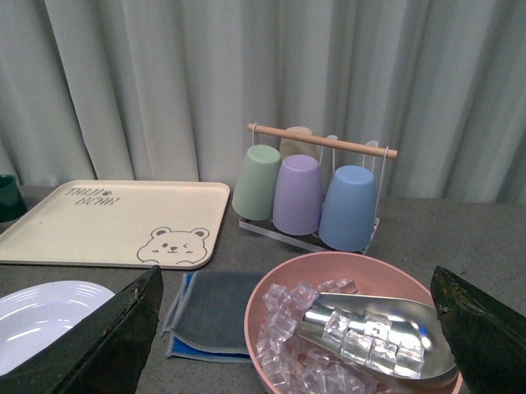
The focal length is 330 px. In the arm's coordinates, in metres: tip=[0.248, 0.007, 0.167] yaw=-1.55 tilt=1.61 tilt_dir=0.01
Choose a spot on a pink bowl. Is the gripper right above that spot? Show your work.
Pink bowl: at (376, 278)
Where the gripper would land: below the image
Error right in the image ≈ 0.121 m
Error up in the image ≈ 0.221 m
Image right, in the arm's axes = (cos(yaw), sin(yaw)) = (cos(-1.55), sin(-1.55)) = (0.021, -1.000)
Image up, in the arm's axes = (-sin(yaw), cos(yaw)) = (1.000, 0.021)
Move = error right * image right + error up * image up = 0.121 * (0.021, -1.000) + 0.221 * (1.000, 0.021) = (0.224, -0.116) m
New position = tip + move = (0.248, 0.007) + (0.224, -0.116) = (0.472, -0.109) m
Length of the move = sqrt(0.224^2 + (-0.116)^2) = 0.252 m
Lined up (within 0.02 m)? 0.252 >= 0.02, so no
